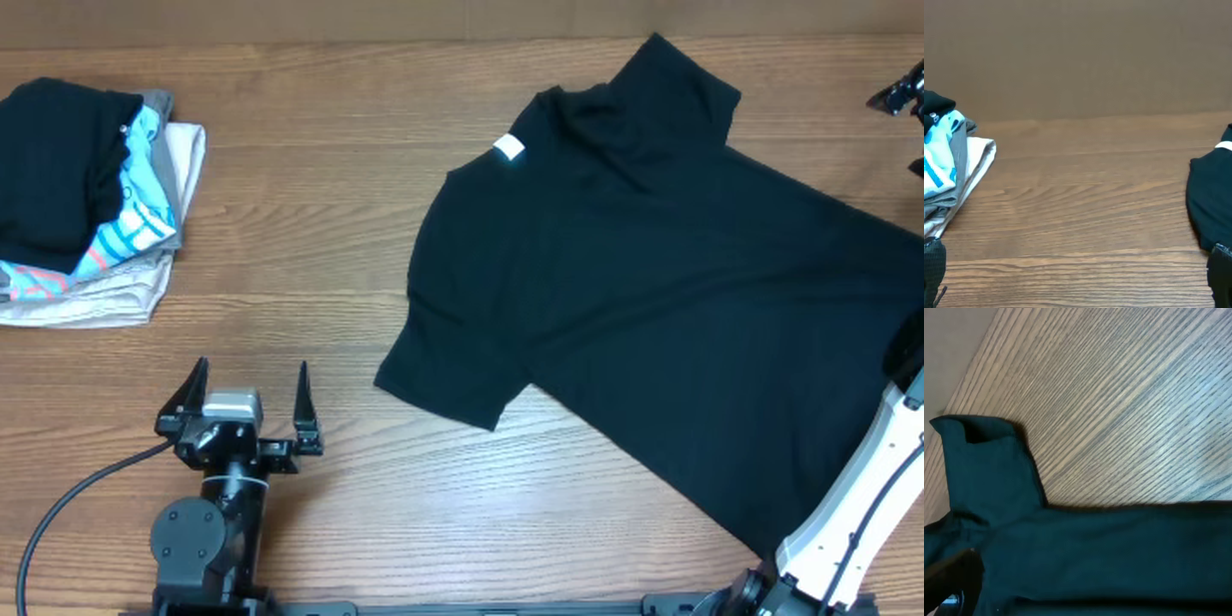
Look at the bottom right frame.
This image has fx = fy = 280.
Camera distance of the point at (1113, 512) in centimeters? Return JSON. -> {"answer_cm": 24.6}
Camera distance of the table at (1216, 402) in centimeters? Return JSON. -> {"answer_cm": 18.1}
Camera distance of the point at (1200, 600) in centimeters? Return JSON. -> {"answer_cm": 21.2}
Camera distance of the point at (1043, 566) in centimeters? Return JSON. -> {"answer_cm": 31.0}
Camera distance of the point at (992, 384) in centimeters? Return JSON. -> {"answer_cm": 31.3}
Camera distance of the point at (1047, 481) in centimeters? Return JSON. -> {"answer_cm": 29.0}
